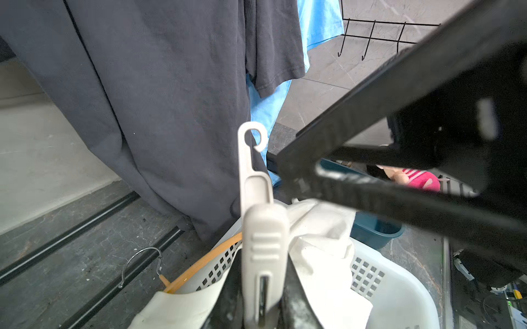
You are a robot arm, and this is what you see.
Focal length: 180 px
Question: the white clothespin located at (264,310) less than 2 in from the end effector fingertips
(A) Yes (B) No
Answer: A

